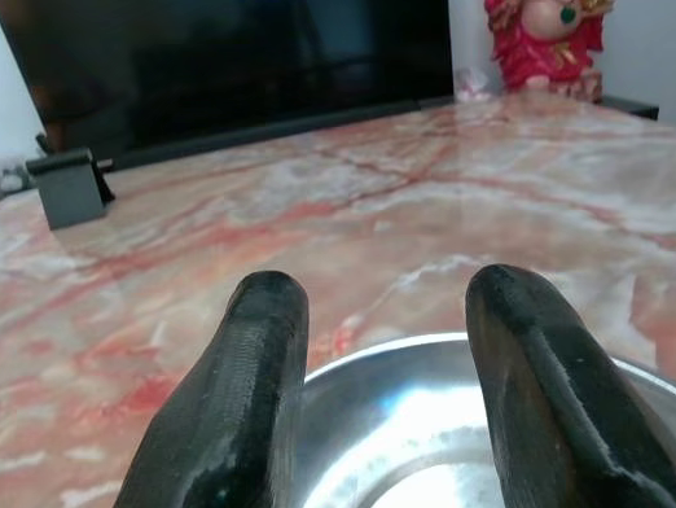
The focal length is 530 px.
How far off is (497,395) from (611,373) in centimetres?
1.9

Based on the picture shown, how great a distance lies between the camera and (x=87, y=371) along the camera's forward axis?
1.090ft

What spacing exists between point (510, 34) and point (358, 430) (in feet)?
4.38

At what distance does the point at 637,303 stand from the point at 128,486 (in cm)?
30.1

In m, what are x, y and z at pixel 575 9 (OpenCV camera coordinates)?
(0.582, -0.598, 1.277)

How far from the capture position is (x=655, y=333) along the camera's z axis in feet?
0.87

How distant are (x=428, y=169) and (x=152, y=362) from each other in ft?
1.19

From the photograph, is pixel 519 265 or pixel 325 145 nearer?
pixel 519 265

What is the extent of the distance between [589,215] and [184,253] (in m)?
0.35

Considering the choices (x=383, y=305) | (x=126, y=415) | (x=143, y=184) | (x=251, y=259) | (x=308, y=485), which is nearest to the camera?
(x=308, y=485)

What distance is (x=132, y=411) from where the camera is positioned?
0.29 metres

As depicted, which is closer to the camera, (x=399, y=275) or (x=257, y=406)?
(x=257, y=406)

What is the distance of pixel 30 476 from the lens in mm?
258

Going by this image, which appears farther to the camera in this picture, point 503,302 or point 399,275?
point 399,275

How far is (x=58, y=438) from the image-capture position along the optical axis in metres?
0.28

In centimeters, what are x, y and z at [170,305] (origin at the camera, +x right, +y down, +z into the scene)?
(-12.5, 3.8, 39.3)

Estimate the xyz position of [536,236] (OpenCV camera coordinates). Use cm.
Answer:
(14.9, -1.3, 38.8)

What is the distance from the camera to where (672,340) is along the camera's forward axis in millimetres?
259

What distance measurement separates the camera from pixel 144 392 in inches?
11.91

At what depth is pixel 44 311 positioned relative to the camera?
1.396ft

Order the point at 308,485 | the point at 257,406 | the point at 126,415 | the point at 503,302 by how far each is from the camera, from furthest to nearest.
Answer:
the point at 126,415 > the point at 308,485 > the point at 503,302 > the point at 257,406

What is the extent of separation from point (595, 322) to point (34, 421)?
12.58 inches

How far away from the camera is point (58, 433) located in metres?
0.28
